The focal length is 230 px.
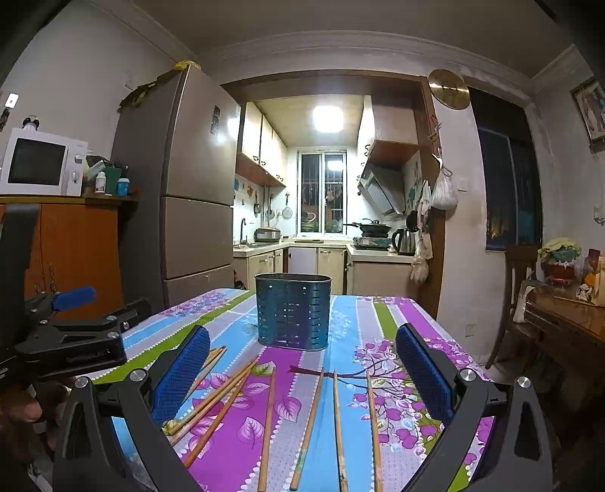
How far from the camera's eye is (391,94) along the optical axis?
1403 millimetres

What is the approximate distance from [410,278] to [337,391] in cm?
148.5

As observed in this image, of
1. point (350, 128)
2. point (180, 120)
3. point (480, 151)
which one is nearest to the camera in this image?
point (180, 120)

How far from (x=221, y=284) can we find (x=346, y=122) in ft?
7.989

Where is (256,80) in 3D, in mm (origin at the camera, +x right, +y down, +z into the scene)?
(-337, -1326, 1341)

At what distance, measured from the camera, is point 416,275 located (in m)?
1.392

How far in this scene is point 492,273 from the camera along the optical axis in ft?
3.973

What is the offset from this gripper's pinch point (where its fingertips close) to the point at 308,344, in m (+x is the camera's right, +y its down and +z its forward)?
(0.012, 0.132, 0.303)

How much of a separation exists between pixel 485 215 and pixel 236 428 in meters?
1.703

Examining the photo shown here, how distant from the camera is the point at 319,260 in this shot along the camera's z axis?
10.205 feet

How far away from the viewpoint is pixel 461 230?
48.28 inches

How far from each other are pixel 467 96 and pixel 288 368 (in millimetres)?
1983

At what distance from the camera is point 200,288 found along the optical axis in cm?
105.7

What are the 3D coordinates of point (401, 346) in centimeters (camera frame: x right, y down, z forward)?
(5.1, 4.5, 10.5)

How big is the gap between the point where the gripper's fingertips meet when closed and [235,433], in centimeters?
20.0

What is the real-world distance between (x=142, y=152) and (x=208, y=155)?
13.89 inches

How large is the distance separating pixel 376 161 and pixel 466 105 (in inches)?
41.96

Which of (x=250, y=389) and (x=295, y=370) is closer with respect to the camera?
(x=250, y=389)

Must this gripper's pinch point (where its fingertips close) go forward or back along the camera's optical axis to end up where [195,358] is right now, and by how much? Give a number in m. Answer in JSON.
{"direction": "back", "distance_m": 0.034}

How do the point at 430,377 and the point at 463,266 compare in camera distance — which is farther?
the point at 463,266

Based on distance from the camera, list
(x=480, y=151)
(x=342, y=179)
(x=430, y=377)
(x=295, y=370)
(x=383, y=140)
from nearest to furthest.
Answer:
1. (x=430, y=377)
2. (x=295, y=370)
3. (x=480, y=151)
4. (x=383, y=140)
5. (x=342, y=179)

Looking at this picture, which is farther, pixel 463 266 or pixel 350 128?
pixel 350 128

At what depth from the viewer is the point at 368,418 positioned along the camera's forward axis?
0.232 m

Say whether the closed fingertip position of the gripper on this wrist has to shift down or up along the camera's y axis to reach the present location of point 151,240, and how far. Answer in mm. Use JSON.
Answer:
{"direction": "up", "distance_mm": 113}

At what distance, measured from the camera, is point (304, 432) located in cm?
21.6

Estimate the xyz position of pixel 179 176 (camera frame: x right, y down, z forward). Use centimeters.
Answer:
(-52.6, -35.0, 86.4)

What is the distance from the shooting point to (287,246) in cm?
305.4
